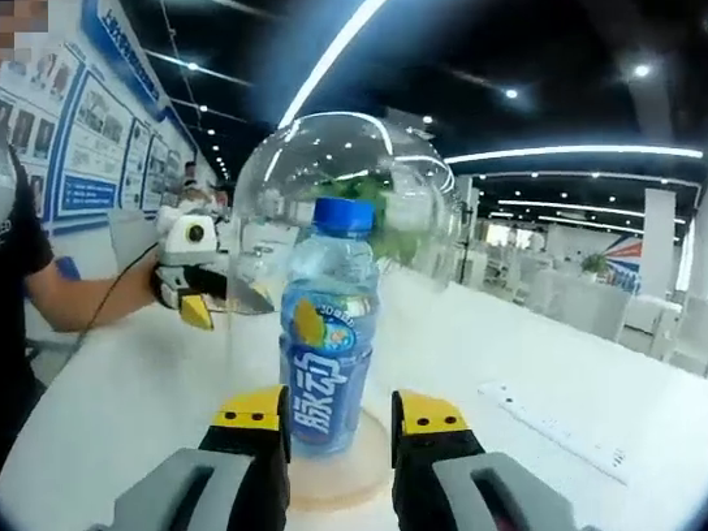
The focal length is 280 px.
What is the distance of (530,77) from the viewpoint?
189.6cm

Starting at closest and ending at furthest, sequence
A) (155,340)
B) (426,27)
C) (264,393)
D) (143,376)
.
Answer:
(264,393)
(143,376)
(155,340)
(426,27)

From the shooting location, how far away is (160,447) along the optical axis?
15.9 cm

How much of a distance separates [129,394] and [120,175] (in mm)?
3118

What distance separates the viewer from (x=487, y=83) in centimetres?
229.5

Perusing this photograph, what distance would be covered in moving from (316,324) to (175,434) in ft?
0.62

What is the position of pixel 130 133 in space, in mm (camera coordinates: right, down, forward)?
(-2476, -1462, 2051)

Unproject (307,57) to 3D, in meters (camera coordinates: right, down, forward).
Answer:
(-0.491, -2.310, 2.407)

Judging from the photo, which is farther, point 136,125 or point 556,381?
point 136,125

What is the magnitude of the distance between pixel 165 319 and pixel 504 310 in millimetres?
967

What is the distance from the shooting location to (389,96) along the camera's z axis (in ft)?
10.19

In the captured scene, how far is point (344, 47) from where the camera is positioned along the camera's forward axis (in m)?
2.08

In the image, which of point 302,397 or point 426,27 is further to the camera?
point 426,27

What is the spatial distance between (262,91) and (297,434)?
417.3 cm

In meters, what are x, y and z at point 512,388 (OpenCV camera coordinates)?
(0.250, 0.194, 0.352)

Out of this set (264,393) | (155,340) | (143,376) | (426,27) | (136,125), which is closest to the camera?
(264,393)

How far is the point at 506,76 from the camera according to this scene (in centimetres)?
204.0

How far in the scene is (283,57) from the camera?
242.8 centimetres

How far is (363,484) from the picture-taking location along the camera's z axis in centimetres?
16.8

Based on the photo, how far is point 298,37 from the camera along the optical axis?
6.746ft

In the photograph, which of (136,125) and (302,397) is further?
(136,125)

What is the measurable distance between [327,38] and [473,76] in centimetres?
158.0

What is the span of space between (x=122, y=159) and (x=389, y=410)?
333.8cm
